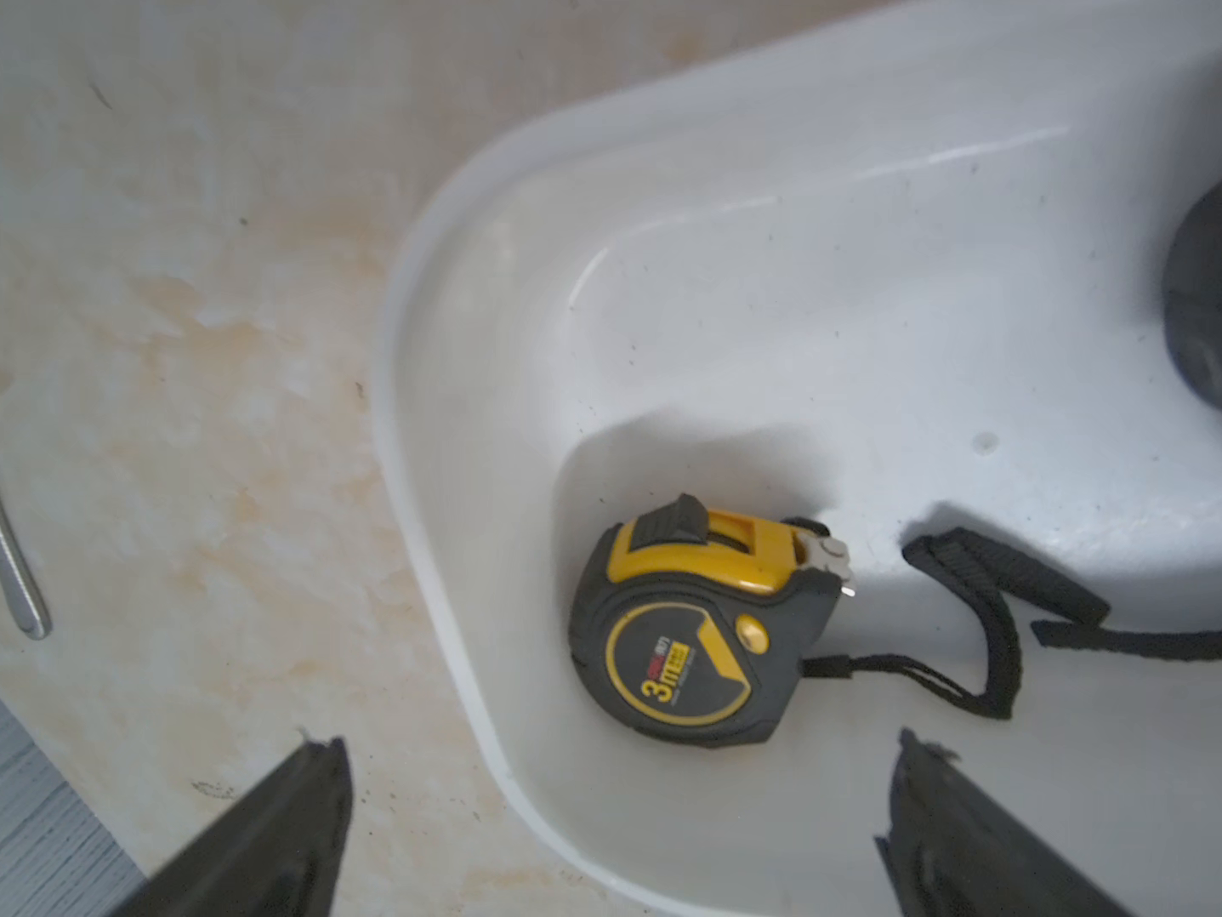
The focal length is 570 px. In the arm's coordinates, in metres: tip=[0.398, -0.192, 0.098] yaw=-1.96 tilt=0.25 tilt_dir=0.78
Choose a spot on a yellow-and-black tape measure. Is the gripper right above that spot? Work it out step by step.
Yellow-and-black tape measure: at (707, 592)
Where the gripper would land: (638, 584)
Offset right in the image ≈ 0.017 m
Offset up in the image ≈ 0.001 m
Image right, in the arm's axes = (cos(yaw), sin(yaw)) = (cos(-1.96), sin(-1.96)) = (-0.379, -0.925)
Image up, in the arm's axes = (-sin(yaw), cos(yaw)) = (0.925, -0.379)
Move = offset right × image right + offset up × image up = 0.017 × (-0.379, -0.925) + 0.001 × (0.925, -0.379) = (-0.006, -0.016) m
New position = tip + move = (0.398, -0.192) + (-0.006, -0.016) = (0.392, -0.208) m
Length of the move = √((-0.006)² + (-0.016)²) = 0.017 m
Lined up (within 0.02 m)? 0.017 < 0.02, so yes
